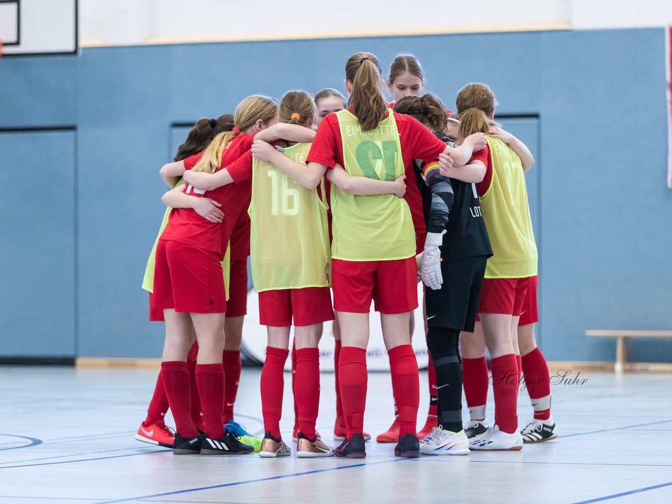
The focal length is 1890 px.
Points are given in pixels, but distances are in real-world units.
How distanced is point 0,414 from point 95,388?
4.08 metres

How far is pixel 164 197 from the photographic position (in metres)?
8.50

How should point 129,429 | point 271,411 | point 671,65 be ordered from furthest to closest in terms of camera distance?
point 671,65, point 129,429, point 271,411

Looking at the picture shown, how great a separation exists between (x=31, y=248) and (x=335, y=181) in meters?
14.8

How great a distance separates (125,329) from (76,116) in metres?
2.52

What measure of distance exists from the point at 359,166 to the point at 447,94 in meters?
12.8

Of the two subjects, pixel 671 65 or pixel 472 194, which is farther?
pixel 671 65

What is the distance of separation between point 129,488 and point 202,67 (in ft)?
50.1

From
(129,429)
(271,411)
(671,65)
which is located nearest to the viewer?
(271,411)

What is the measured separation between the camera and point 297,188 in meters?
7.86

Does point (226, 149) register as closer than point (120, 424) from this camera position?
Yes

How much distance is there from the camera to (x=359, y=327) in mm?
7617

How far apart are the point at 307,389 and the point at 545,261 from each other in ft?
40.8

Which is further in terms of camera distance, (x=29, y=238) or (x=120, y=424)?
(x=29, y=238)

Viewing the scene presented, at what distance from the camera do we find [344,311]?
7613 millimetres

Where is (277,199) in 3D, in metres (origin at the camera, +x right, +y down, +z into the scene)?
(-0.25, -0.22, 7.88)

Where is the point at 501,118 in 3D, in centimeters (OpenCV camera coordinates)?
(177, -143, 2010)

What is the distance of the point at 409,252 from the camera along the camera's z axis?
767cm

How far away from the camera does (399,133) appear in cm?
774

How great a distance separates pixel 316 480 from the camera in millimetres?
6340

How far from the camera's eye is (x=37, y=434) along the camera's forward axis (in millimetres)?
9580

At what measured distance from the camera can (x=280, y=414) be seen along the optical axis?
7.71 m

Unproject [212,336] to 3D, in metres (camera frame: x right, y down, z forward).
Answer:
(-0.53, 0.36, 8.08)
